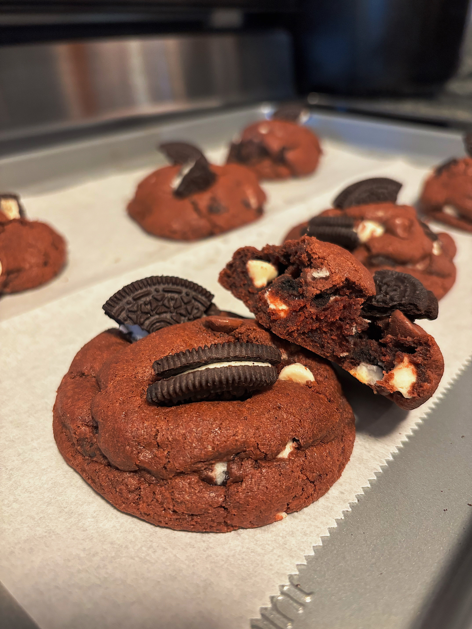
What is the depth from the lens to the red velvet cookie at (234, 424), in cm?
13.2
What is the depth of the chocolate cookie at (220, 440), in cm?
13.2
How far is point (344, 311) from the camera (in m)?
0.145
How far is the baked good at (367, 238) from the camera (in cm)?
21.6
